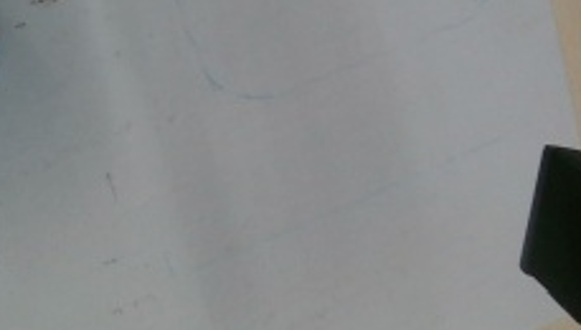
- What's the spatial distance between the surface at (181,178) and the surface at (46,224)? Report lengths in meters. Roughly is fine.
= 0.07
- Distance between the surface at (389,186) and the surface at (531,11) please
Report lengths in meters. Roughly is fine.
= 0.13
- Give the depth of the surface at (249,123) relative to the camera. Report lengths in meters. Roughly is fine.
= 0.29
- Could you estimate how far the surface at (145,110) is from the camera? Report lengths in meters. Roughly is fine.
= 0.27
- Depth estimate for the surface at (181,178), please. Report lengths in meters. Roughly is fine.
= 0.28
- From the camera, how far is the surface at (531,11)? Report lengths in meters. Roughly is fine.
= 0.33
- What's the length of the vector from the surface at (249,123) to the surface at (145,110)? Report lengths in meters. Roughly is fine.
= 0.05
